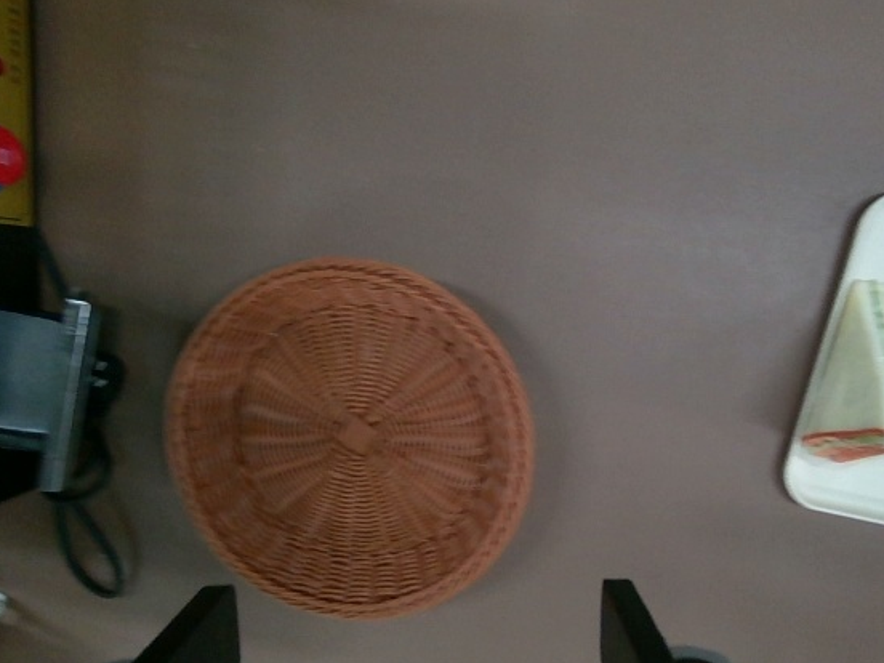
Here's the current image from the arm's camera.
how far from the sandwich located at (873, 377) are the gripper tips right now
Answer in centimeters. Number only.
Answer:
40.6
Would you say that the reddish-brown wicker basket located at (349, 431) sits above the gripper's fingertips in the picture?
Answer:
yes
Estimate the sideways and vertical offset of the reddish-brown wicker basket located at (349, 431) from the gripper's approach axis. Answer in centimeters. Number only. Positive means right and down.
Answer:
[-11.7, 4.8]
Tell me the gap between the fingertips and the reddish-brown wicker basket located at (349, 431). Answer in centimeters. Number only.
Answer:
38.0
